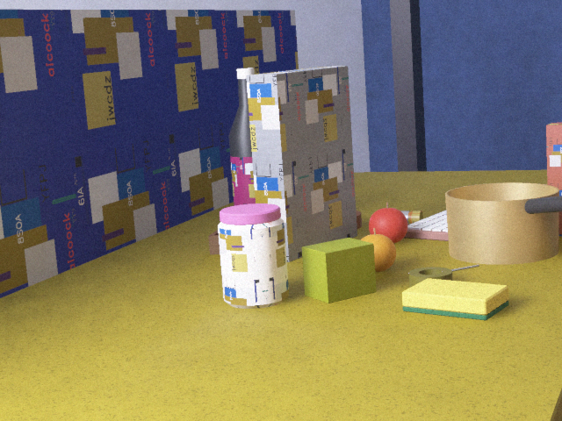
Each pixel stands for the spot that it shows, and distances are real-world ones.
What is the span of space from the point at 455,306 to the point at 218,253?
0.55m

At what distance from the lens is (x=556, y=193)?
1.45 meters

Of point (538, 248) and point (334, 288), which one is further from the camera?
point (538, 248)

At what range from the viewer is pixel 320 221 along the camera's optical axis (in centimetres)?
161.1

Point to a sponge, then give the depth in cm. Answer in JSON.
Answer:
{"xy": [456, 298], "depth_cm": 118.4}

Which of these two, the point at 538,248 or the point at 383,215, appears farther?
the point at 383,215

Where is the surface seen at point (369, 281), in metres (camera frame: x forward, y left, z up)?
(1.321, -0.119, -0.095)

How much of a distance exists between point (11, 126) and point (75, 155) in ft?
0.55

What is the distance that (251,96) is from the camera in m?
1.53

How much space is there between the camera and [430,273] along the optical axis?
4.457 feet

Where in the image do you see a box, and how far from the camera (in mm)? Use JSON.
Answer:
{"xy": [304, 153], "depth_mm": 1564}

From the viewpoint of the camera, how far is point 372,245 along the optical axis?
4.320ft

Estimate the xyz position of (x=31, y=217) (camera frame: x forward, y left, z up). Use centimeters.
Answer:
(150.9, 38.5, -1.0)

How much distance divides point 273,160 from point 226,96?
645 mm

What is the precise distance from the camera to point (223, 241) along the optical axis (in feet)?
4.23

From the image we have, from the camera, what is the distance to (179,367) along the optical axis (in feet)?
3.53

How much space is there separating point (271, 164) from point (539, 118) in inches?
125.16

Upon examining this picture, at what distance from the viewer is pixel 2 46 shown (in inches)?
56.88

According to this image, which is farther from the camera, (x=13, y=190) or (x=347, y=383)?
(x=13, y=190)
